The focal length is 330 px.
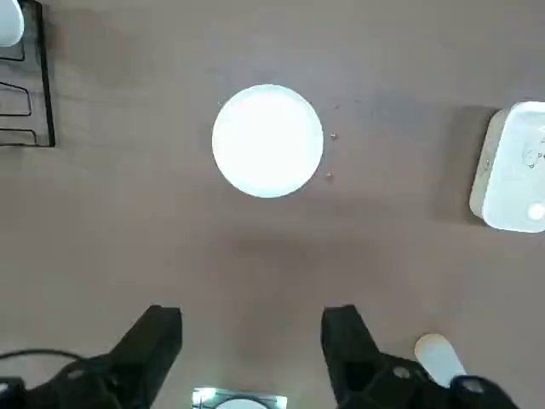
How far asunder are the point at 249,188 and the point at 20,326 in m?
0.56

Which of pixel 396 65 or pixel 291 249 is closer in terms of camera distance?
pixel 396 65

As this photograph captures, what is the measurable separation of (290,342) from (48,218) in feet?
1.70

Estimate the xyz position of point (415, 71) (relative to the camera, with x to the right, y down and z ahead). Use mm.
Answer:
(229, -222, 531)

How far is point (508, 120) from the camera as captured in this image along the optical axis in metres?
0.49

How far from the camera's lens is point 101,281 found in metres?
0.63

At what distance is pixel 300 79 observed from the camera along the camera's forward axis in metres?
0.54

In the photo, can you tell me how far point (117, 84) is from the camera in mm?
547

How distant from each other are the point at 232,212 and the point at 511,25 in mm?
540

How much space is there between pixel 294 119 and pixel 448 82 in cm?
25.9

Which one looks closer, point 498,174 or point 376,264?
point 498,174

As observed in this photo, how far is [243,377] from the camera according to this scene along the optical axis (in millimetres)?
678

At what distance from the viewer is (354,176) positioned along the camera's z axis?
575mm

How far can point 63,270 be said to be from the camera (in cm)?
63.0

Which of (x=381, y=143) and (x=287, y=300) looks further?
(x=287, y=300)

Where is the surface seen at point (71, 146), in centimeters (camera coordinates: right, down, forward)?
(-35.6, -10.9, 57.3)

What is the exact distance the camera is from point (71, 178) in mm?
587

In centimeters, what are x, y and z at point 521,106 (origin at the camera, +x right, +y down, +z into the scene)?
(36.1, -15.0, 47.9)

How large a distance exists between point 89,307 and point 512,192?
2.595 feet

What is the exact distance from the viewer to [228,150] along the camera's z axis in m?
0.56

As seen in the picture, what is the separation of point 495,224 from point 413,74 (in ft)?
0.92
